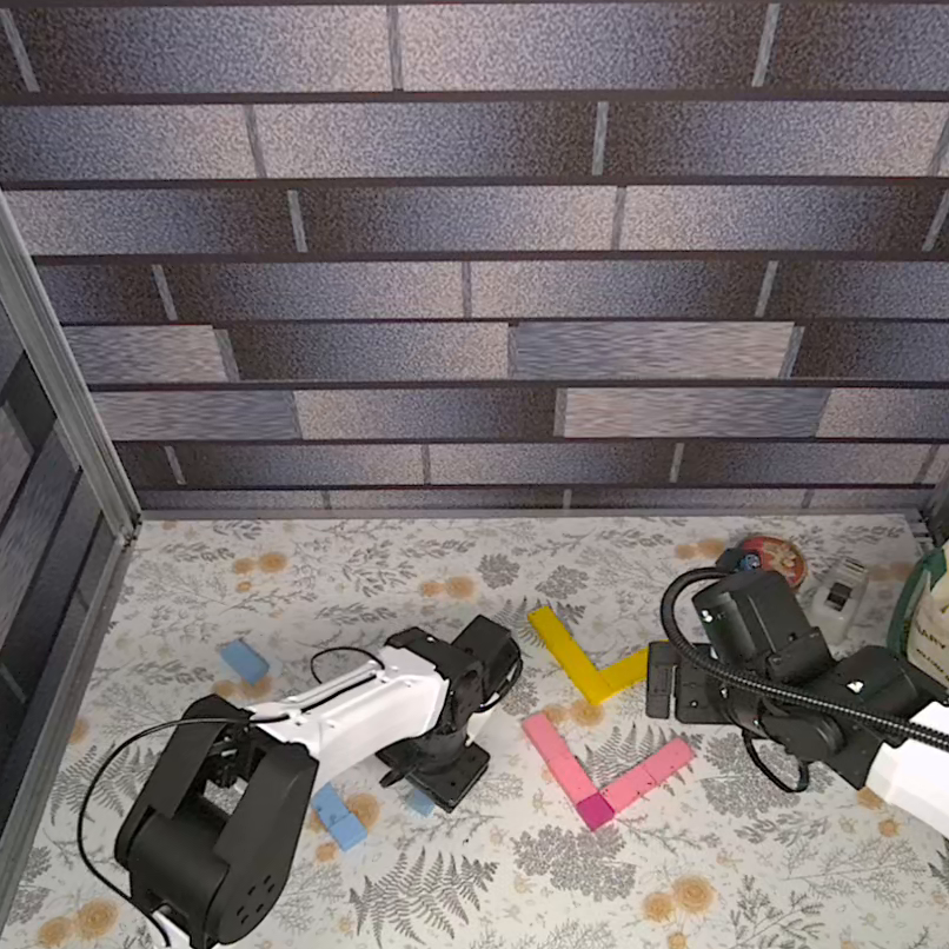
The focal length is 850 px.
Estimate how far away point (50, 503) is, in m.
1.083
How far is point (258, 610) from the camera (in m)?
1.134
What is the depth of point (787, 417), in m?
1.157
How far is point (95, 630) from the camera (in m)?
1.168
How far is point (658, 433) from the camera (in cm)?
116.5
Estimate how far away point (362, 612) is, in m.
1.128
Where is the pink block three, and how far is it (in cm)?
(570, 770), 97.2 cm
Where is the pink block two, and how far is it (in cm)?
(630, 787), 95.9 cm
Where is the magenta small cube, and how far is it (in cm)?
(596, 809), 94.3 cm
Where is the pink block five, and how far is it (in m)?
(548, 741), 1.002 m
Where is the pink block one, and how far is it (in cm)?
(664, 763), 98.3 cm
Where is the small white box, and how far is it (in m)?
(835, 598), 1.087 m
